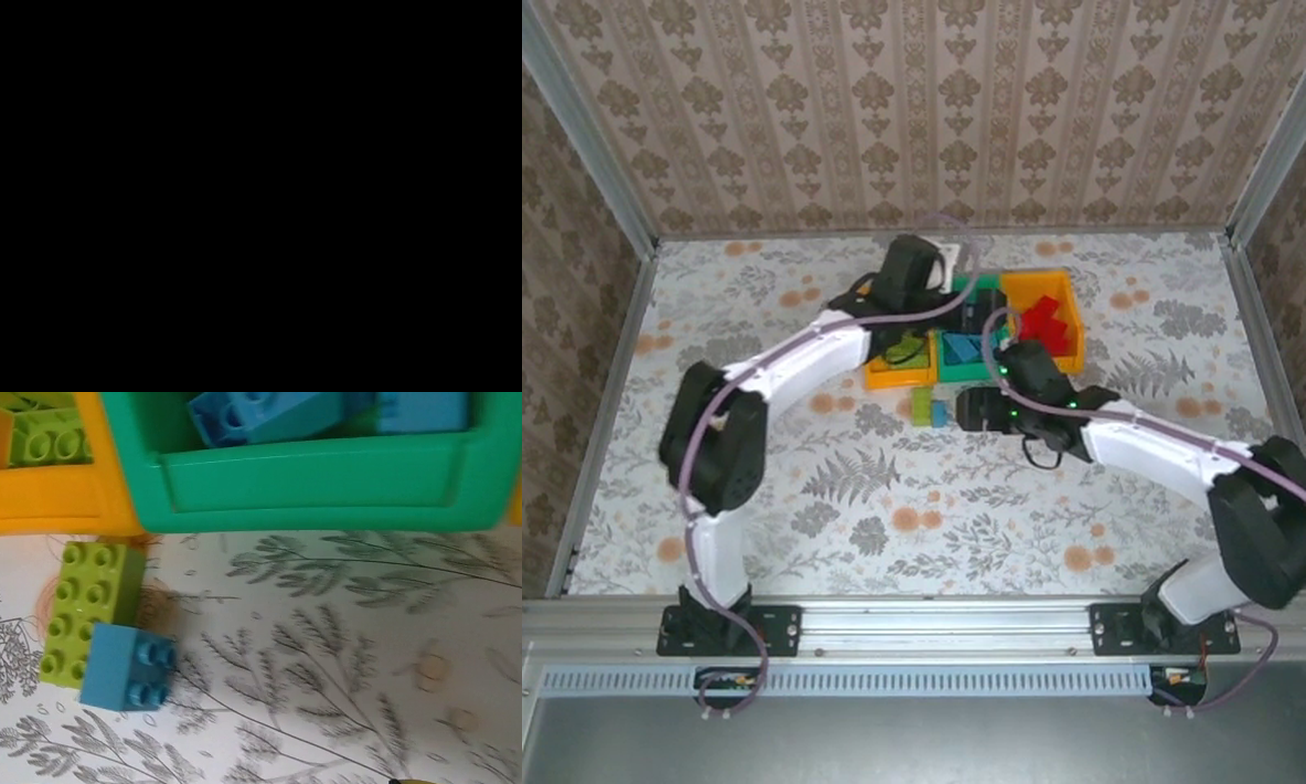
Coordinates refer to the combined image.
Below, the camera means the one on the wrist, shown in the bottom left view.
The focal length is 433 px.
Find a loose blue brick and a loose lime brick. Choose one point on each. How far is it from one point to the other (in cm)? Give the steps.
Loose blue brick: pixel (128, 664), depth ≈ 16.0 cm
Loose lime brick: pixel (91, 606), depth ≈ 17.9 cm
Gap in the image plane ≈ 3.0 cm
Depth gap = 17.9 - 16.0 = 1.9 cm
Straight-line distance = sqrt(gap in the image plane^2 + depth gap^2) = sqrt(3.0^2 + 1.9^2) = 3.6 cm
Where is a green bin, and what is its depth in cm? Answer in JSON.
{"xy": [321, 485], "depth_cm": 13.3}
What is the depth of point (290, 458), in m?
0.133
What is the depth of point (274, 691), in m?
0.172
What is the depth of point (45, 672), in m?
0.182
